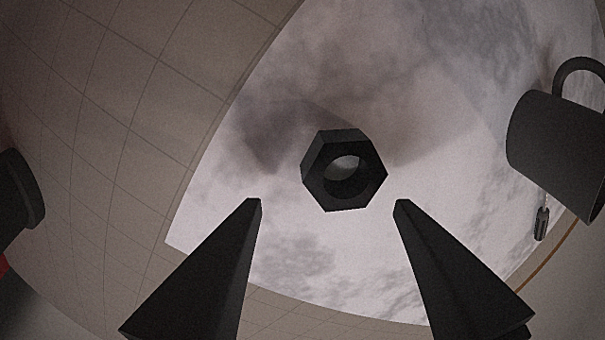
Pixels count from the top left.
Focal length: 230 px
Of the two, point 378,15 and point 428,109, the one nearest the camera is point 378,15.
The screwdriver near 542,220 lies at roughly 170 mm from the camera.
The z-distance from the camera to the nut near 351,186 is 127 mm.
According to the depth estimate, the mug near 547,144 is 92 mm from the camera.
